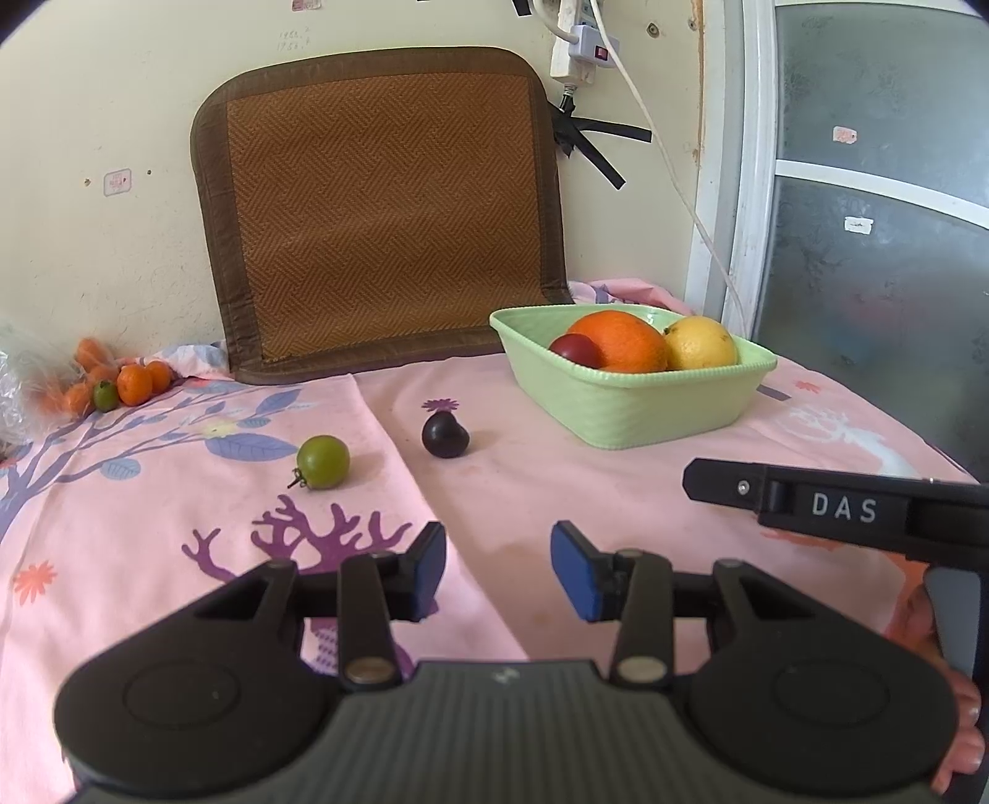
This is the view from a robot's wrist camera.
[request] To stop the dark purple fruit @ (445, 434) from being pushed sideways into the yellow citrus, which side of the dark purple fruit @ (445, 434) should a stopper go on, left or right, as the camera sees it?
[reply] Right
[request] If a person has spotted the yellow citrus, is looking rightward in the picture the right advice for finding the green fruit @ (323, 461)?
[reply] No
